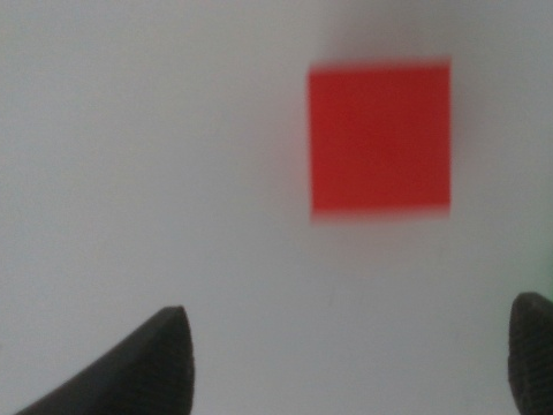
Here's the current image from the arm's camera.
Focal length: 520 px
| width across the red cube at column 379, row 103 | 4.8 centimetres. |
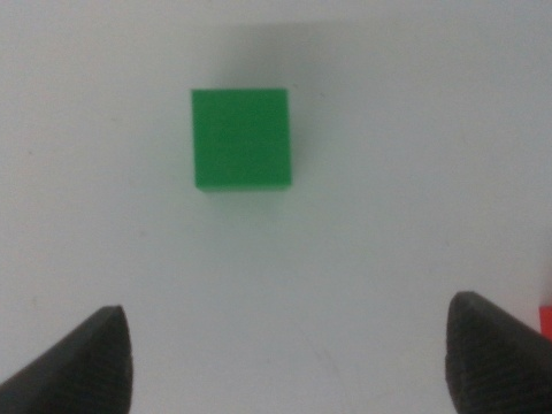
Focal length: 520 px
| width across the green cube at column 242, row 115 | 4.8 centimetres. |
